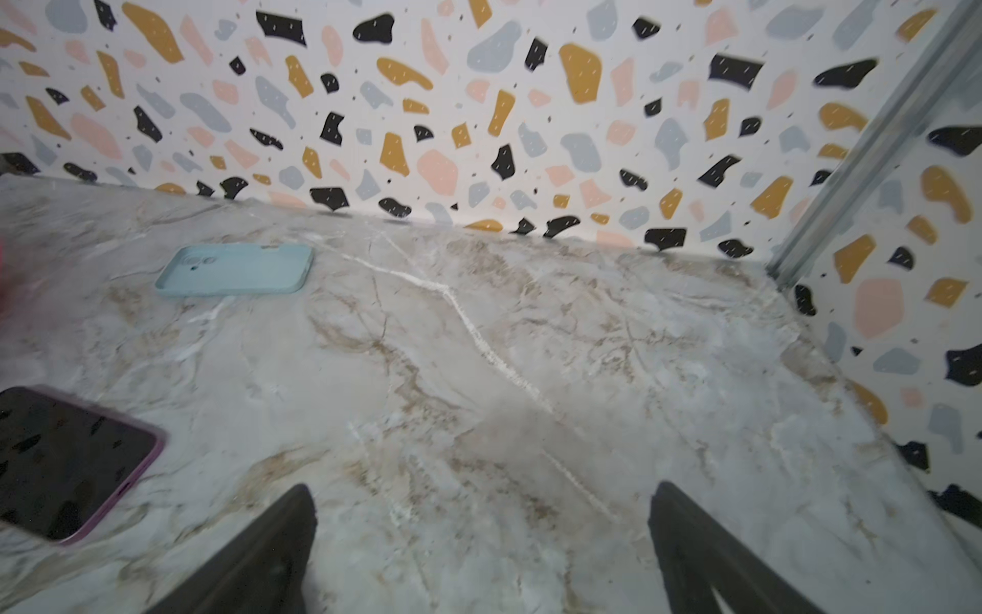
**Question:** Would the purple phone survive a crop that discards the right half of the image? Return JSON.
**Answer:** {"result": "yes"}

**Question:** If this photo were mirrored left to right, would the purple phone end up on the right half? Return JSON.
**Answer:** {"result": "yes"}

